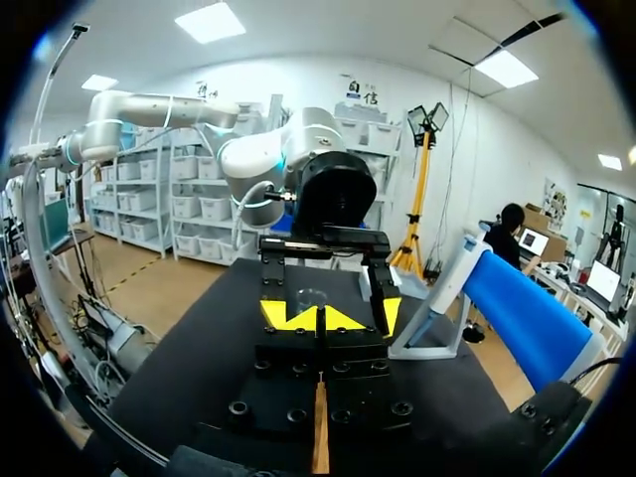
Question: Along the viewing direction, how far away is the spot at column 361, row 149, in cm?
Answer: Approx. 170.7 cm

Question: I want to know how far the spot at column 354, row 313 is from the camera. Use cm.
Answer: Approx. 51.0 cm

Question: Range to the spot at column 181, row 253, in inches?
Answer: Approx. 80.5 in

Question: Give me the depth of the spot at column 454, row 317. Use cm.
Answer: Approx. 163.2 cm

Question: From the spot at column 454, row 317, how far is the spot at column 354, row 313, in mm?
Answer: Approx. 1765 mm

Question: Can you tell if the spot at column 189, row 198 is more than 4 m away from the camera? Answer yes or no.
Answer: No

